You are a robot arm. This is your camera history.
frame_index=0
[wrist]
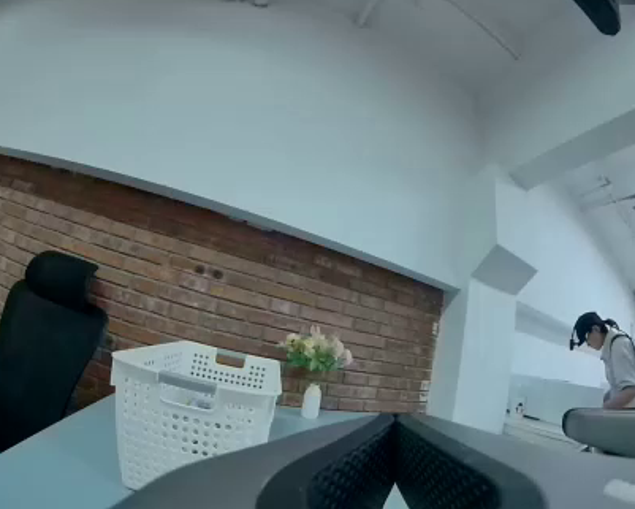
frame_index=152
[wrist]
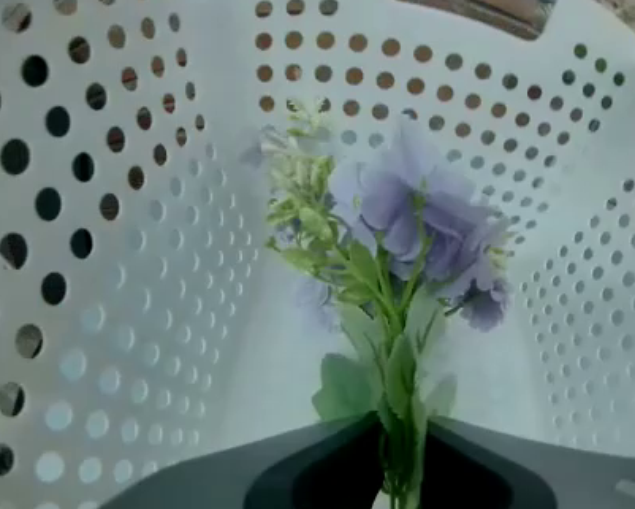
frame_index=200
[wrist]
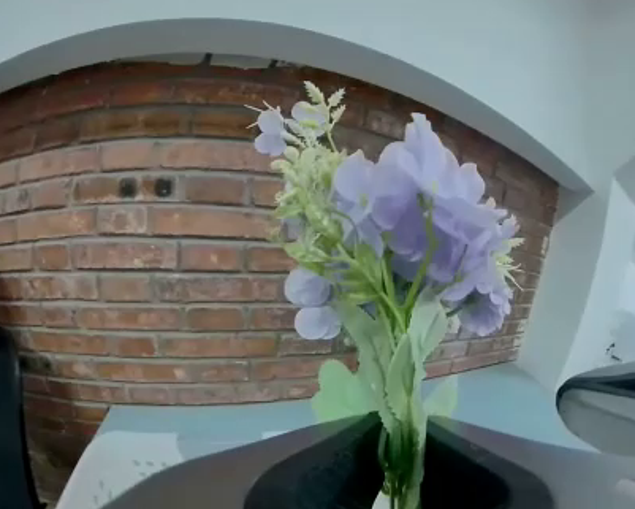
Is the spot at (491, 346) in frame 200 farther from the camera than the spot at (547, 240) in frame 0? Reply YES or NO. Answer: NO
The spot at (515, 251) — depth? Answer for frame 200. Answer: 55.8 cm
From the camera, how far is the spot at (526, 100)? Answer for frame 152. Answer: 8.3 cm
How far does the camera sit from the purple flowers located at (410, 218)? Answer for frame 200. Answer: 9.0 cm
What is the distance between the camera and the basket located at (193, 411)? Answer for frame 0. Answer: 27.8 cm
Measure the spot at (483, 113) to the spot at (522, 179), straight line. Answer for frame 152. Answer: 4.8 cm
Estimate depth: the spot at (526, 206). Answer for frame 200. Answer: 54.2 cm
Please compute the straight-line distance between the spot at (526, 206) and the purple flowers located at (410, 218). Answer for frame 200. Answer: 74.1 cm
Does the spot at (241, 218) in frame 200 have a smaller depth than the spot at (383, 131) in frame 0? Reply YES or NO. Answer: YES
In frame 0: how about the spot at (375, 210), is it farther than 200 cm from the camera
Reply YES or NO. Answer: NO
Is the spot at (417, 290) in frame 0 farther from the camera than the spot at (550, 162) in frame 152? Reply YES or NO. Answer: YES
